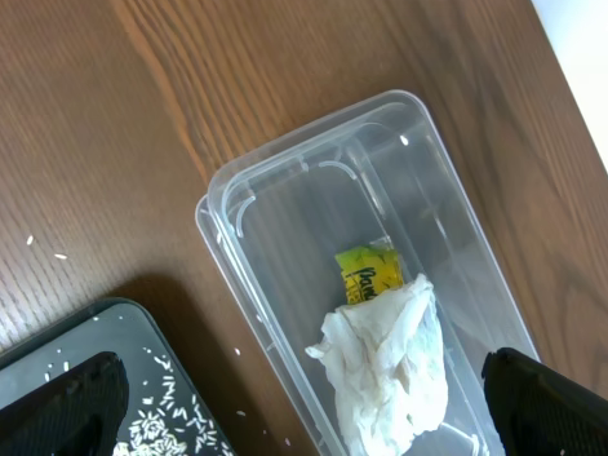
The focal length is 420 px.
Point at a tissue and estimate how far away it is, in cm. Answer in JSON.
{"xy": [378, 352], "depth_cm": 29.7}
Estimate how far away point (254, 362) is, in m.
0.313
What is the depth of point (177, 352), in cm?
29.9
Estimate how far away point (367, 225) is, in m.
0.340
